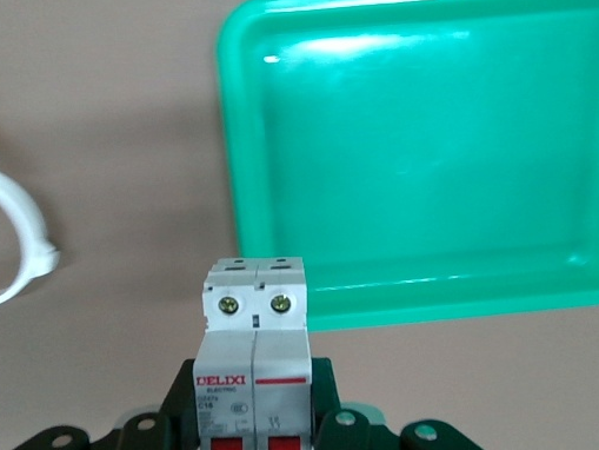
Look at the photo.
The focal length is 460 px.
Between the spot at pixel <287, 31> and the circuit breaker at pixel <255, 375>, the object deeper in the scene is the spot at pixel <287, 31>.
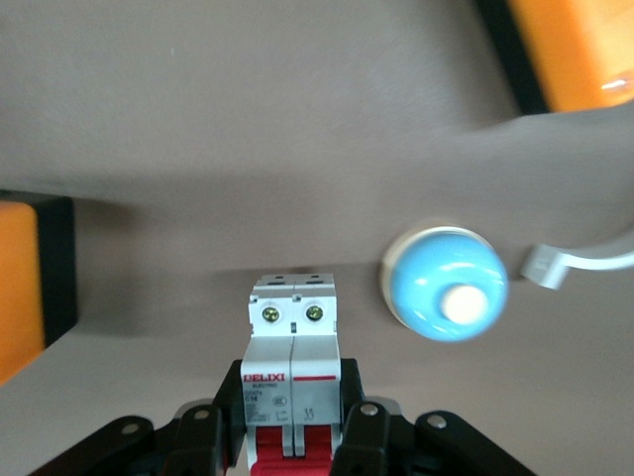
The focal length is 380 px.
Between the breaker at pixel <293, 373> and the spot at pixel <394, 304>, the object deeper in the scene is the spot at pixel <394, 304>.
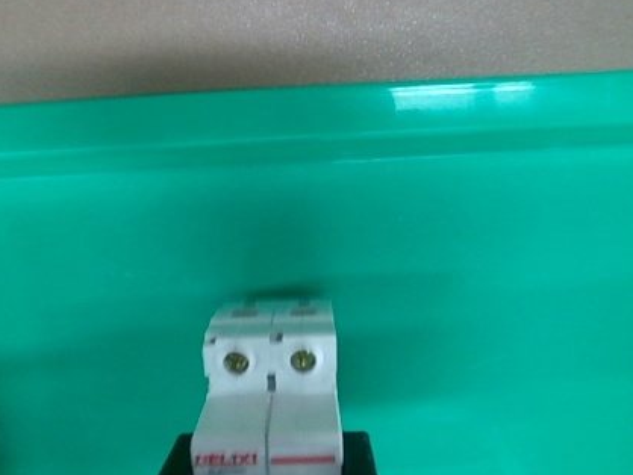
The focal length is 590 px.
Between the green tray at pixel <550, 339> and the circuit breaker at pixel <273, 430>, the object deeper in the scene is the green tray.
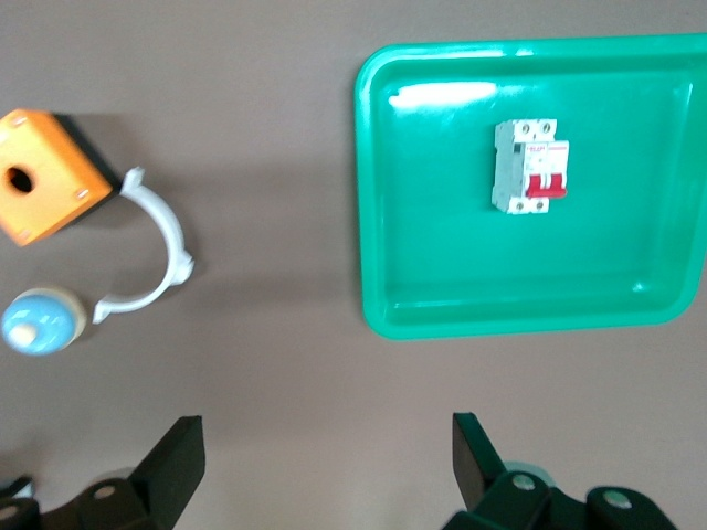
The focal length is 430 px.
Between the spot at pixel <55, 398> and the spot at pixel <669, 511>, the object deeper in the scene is the spot at pixel <669, 511>.
